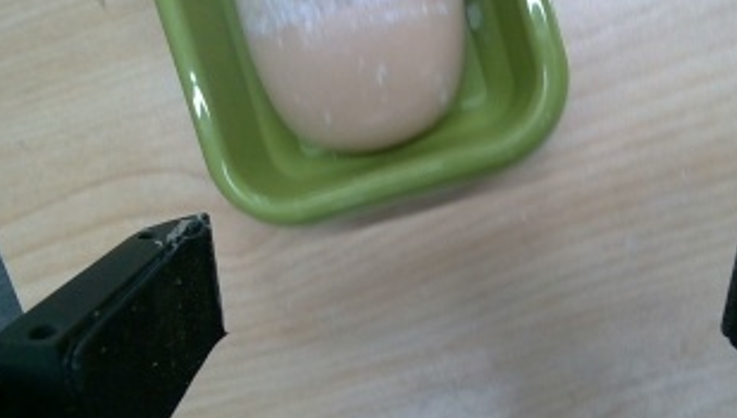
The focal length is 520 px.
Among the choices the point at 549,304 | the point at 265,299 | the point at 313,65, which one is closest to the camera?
the point at 313,65

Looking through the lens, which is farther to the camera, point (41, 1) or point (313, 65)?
point (41, 1)

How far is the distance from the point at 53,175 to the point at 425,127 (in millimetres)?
136

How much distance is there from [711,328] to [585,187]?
0.059 metres

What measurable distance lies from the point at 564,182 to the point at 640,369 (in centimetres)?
6.4

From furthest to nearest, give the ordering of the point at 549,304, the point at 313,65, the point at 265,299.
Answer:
the point at 265,299, the point at 549,304, the point at 313,65

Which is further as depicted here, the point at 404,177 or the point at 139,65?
the point at 139,65

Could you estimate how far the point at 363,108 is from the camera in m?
0.130

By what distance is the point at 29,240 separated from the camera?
0.196m

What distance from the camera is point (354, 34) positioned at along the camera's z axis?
0.125m

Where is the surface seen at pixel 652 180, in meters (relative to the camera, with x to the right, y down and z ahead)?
(0.085, -0.009, 0.148)

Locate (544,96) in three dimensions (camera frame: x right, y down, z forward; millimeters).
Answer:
(41, -26, 118)

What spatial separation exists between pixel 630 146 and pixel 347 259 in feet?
0.310

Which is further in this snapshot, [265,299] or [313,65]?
[265,299]

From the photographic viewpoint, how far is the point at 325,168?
0.147 meters

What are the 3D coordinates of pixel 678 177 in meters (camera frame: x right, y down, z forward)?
(0.092, -0.009, 0.146)

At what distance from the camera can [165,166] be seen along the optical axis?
0.181m

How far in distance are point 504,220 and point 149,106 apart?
12.2 centimetres

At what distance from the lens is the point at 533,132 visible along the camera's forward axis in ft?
0.395

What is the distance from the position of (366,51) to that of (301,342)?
0.329 ft

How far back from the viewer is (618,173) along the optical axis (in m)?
0.149

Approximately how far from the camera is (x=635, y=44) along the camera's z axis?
0.144 metres

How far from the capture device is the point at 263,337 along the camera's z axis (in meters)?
0.180
